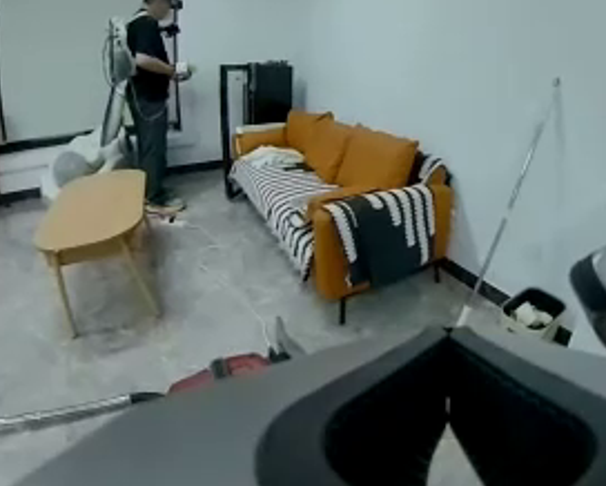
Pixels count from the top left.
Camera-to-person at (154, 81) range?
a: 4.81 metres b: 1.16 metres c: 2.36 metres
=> c
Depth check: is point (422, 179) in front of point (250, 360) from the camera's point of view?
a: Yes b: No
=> b
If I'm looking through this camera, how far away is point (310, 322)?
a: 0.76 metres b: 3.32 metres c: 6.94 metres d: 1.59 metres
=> d
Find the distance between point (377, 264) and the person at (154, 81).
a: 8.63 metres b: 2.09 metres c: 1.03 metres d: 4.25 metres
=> b
